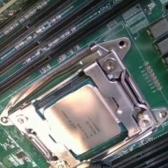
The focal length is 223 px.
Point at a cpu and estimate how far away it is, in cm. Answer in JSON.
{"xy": [83, 119], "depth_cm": 14.4}
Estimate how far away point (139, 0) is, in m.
0.120
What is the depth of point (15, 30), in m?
0.127
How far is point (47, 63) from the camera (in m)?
0.136
